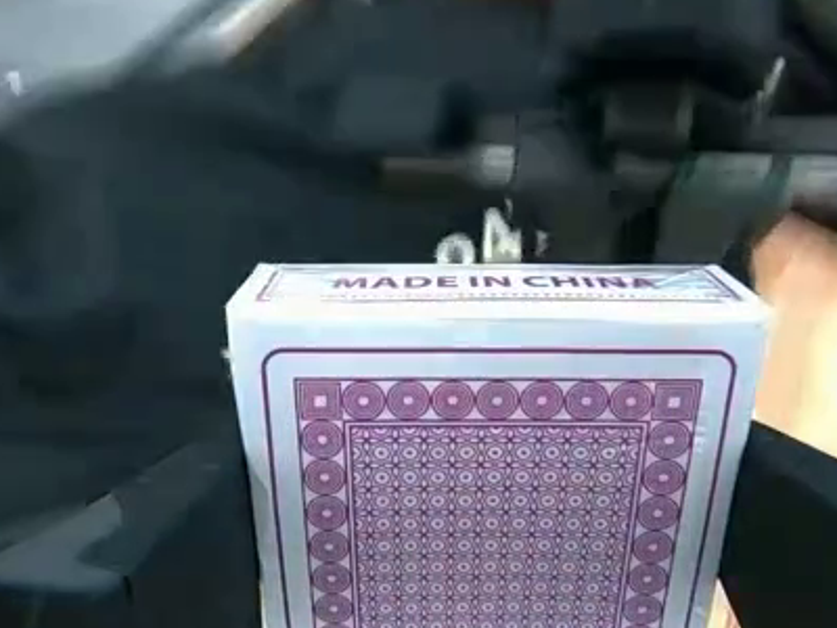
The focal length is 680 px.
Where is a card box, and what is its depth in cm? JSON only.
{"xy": [496, 488], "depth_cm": 8.9}
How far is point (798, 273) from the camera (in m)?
0.453
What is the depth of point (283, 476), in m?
0.088
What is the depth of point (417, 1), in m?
0.401
